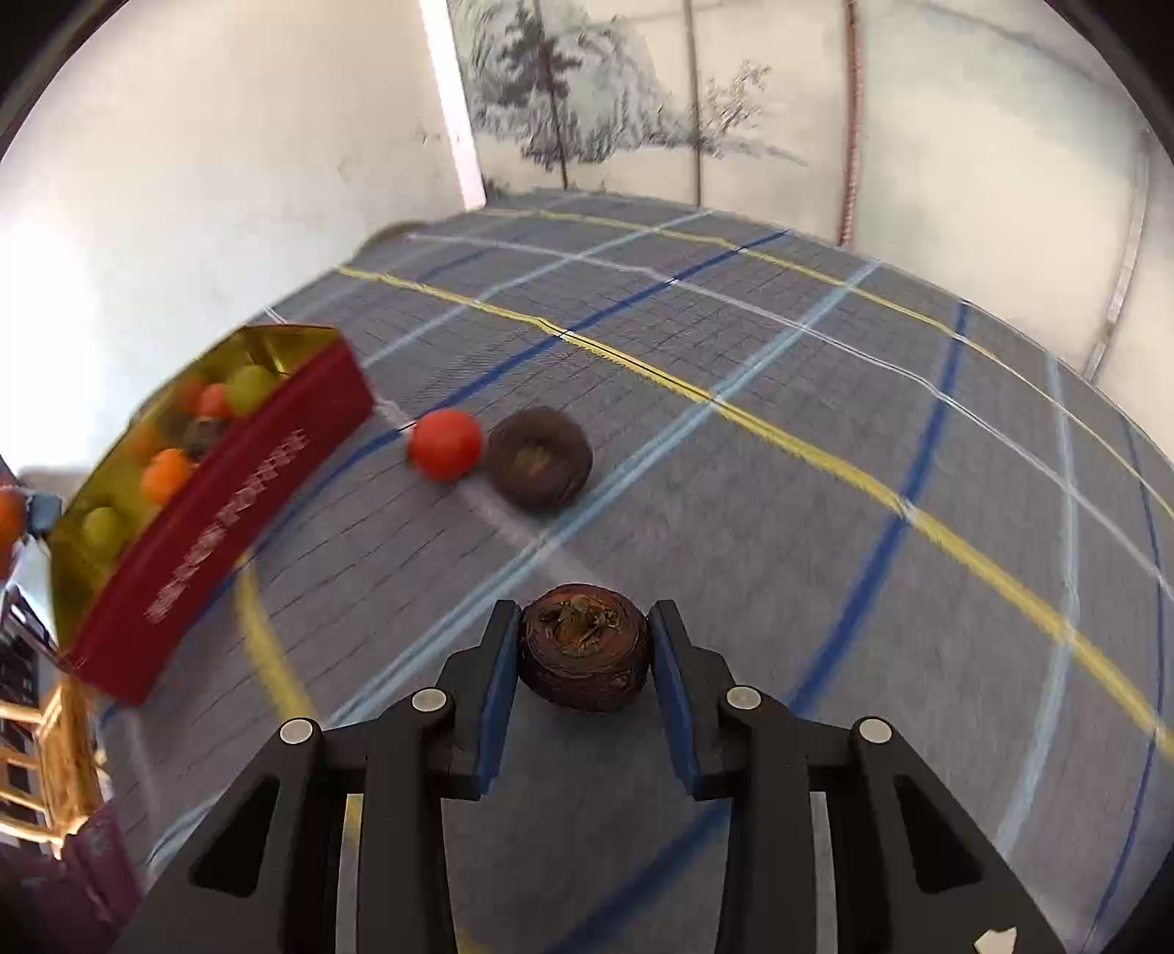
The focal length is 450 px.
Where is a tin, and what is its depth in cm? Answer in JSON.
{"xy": [221, 514], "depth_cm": 15.9}
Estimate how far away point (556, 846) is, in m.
0.10
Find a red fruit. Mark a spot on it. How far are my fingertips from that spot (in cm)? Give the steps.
Where the fingertips would meet: at (588, 623), depth ≈ 12.9 cm
Red fruit: at (445, 445), depth ≈ 17.4 cm
Ahead = object depth − fingertip depth = 17.4 − 12.9 = 4.5 cm
Right of the fingertips ≈ -5.7 cm
Down from the fingertips ≈ -5.8 cm
Total distance = √(ahead² + right² + down²) = √(4.5² + (-5.7)² + (-5.8)²) = 9.3 cm
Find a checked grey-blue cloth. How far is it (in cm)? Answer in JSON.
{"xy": [844, 551], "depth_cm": 14.6}
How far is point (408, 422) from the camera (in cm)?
22.1
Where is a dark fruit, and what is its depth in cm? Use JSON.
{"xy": [540, 459], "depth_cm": 16.1}
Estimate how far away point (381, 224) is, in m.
1.36
